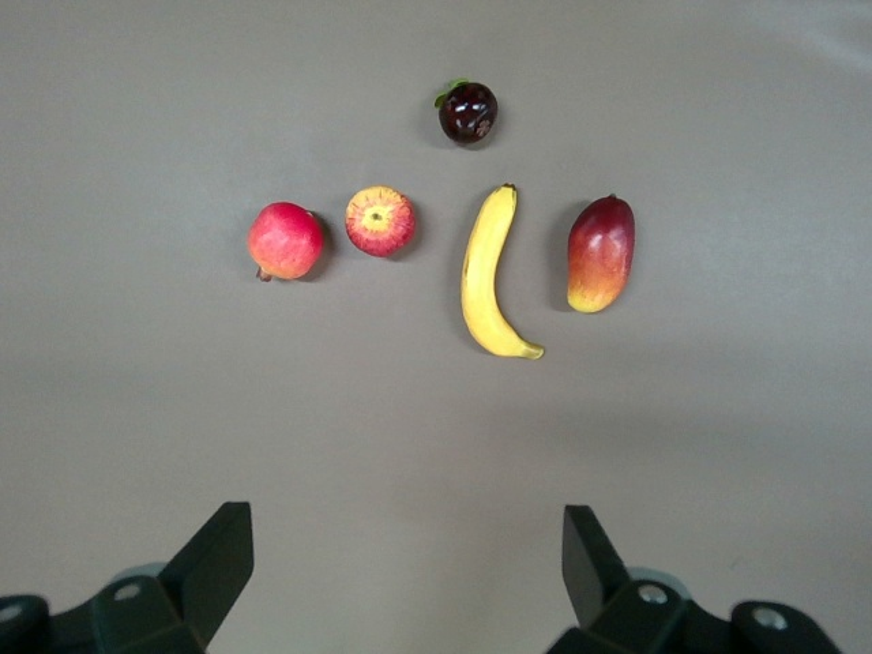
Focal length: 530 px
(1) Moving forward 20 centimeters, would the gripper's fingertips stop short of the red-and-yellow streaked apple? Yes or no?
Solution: yes
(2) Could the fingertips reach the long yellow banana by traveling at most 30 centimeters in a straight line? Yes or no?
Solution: no
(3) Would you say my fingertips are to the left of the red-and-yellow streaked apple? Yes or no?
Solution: no
